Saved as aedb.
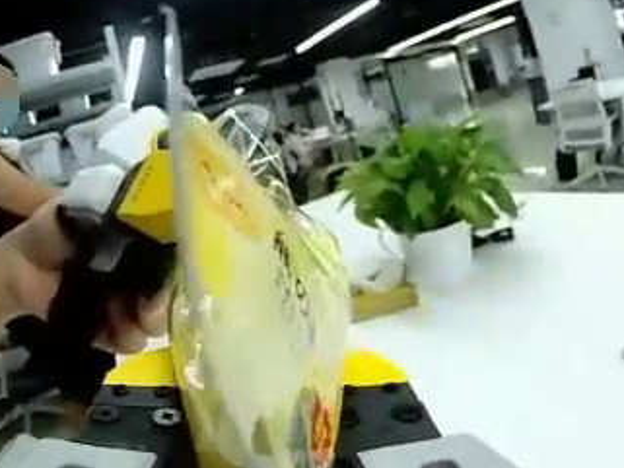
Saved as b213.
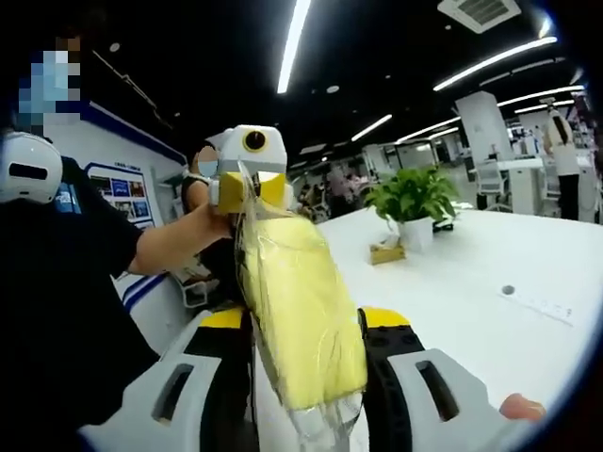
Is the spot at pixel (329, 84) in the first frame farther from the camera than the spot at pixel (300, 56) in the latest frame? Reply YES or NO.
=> YES
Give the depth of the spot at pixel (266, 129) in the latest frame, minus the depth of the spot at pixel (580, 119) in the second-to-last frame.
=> -2.41 m
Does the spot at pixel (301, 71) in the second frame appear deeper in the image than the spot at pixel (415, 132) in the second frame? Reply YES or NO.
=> NO
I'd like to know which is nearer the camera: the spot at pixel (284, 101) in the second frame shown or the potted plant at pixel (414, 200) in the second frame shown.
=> The potted plant at pixel (414, 200) in the second frame shown
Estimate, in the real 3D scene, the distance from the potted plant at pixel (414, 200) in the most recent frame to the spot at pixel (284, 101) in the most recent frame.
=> 3.17 m
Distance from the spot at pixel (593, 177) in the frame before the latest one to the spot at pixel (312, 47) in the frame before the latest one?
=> 3.93 m
